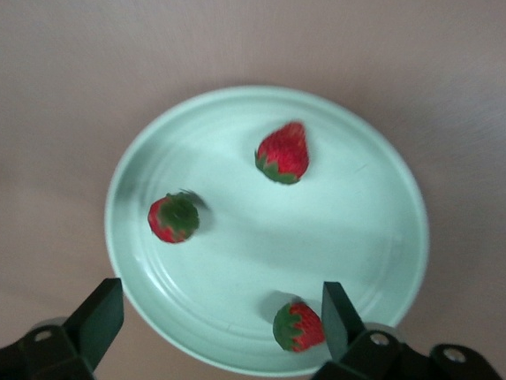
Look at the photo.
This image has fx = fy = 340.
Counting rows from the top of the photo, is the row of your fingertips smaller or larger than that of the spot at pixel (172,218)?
larger
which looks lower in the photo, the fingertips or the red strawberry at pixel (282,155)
the fingertips
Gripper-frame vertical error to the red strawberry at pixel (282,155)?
6.9 cm up
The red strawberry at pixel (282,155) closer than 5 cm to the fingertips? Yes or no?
no
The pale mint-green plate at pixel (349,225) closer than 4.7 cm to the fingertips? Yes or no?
no
